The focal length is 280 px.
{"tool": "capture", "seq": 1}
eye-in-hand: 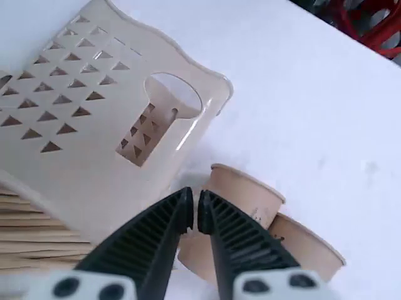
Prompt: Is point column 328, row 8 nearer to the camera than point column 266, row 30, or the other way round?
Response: point column 266, row 30

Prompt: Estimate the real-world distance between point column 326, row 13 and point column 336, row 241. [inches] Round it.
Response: 50 in

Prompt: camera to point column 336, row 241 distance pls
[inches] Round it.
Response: 13 in

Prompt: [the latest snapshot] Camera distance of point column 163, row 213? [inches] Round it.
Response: 4 in

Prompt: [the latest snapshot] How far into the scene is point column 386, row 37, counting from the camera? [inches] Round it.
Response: 45 in

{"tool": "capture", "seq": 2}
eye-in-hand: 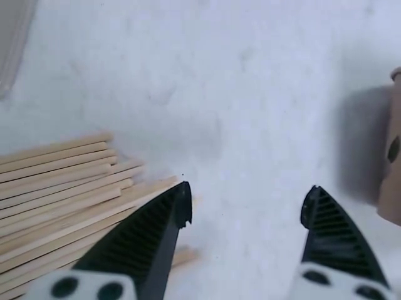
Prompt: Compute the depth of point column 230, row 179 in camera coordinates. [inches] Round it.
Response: 8 in

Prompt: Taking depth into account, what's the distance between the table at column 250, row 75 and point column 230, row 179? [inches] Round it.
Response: 3 in

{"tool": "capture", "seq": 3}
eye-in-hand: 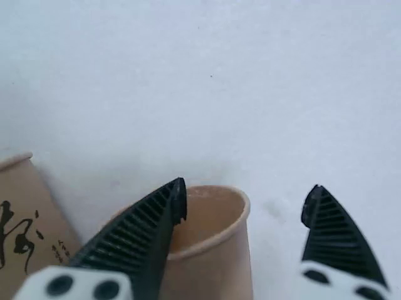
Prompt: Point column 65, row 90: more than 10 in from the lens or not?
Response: nope

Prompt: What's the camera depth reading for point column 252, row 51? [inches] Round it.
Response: 7 in

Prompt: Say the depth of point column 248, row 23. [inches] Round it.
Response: 7 in

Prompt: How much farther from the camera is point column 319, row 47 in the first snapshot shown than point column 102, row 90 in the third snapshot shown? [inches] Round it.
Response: 8 in

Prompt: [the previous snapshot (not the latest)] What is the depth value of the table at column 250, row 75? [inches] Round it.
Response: 8 in

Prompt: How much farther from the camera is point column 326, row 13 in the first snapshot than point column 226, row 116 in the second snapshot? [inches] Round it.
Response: 43 in

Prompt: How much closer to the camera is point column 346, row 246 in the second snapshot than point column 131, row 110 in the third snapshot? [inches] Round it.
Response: 4 in

